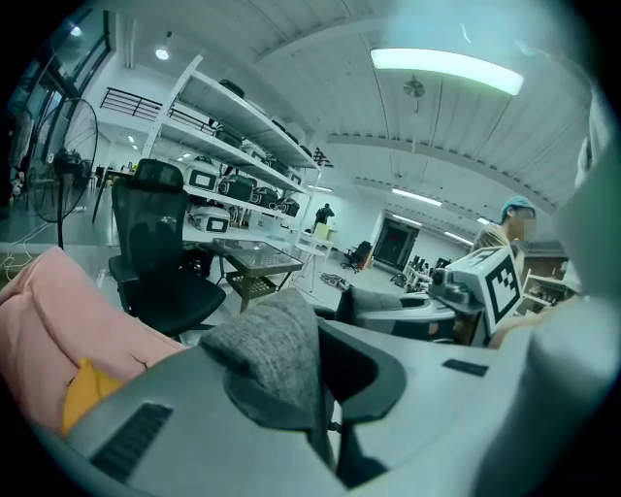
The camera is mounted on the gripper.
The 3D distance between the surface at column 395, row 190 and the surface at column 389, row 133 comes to 1.53m.
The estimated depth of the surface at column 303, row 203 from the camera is 5.57m.
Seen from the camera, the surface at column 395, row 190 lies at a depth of 3.13m.
